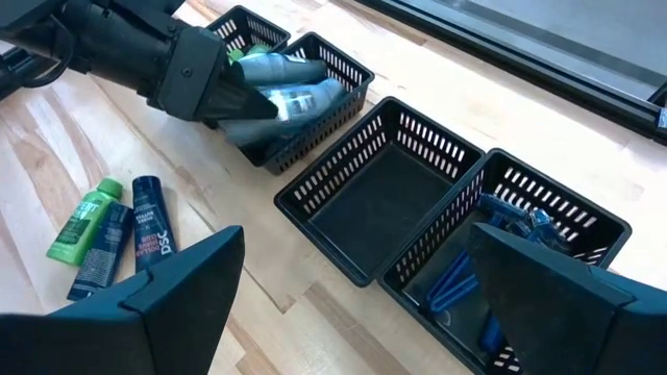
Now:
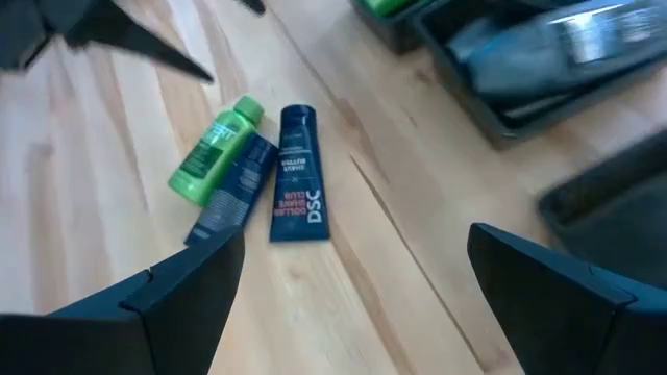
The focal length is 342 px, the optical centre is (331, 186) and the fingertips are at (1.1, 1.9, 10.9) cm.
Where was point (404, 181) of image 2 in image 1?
[224, 209]
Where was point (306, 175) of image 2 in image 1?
[155, 222]
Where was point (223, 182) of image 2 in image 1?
[93, 242]
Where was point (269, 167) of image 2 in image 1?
[128, 223]
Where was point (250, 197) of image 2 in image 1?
[116, 248]
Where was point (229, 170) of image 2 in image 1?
[97, 232]
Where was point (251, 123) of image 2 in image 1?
[112, 196]
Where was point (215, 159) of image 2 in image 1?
[84, 228]
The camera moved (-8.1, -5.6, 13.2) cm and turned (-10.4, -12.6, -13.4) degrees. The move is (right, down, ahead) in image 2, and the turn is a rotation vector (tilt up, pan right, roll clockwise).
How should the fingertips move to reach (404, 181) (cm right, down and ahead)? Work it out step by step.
Match in image 1: (224, 209)
Lens distortion: small
Corrected for the turn = (224, 209) rotated by (10.4, 12.6, 13.4) degrees = (306, 131)
Parallax in x = 306 - 404 = -98 px
Pixels from centre = 306 - 331 = -25 px
Depth = (focal length · move right - pixels from centre · move ahead) / parallax = (342 · (-8.1) - (-25) · 13.2) / (-98) = (-2770.2 - (-330)) / (-98) = -2440.2 / (-98) = 24.9 cm
Right of the camera = (x - centre x) · depth / focal length = (404 - 331) · 24.9 / 342 = 5.3 cm
Down from the camera = (y - centre y) · depth / focal length = (181 - 186) · 24.9 / 342 = -0.4 cm
From the fingertips = (right, down, depth) - fingertips = (5.3, -0.4, 24.9) - (1.1, 1.9, 10.9) = (4.2, -2.3, 14.0) cm
Is that point where the fingertips would close? no
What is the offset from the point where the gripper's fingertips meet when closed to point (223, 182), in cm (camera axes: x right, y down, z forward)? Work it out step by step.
Match in image 1: (93, 242)
Lens distortion: small
Corrected for the turn = (93, 242) rotated by (10.4, 12.6, 13.4) degrees = (192, 135)
Parallax in y = 135 - 182 = -47 px
Pixels from centre = 135 - 186 = -51 px
Depth = (focal length · move down - pixels from centre · move ahead) / parallax = (342 · (-5.6) - (-51) · 13.2) / (-47) = (-1915.2 - (-673.2)) / (-47) = -1242 / (-47) = 26.4 cm
Right of the camera = (x - centre x) · depth / focal length = (223 - 331) · 26.4 / 342 = -8.3 cm
Down from the camera = (y - centre y) · depth / focal length = (182 - 186) · 26.4 / 342 = -0.3 cm
From the fingertips = (right, down, depth) - fingertips = (-8.3, -0.3, 26.4) - (1.1, 1.9, 10.9) = (-9.4, -2.2, 15.5) cm
Is that point where the fingertips would close? no
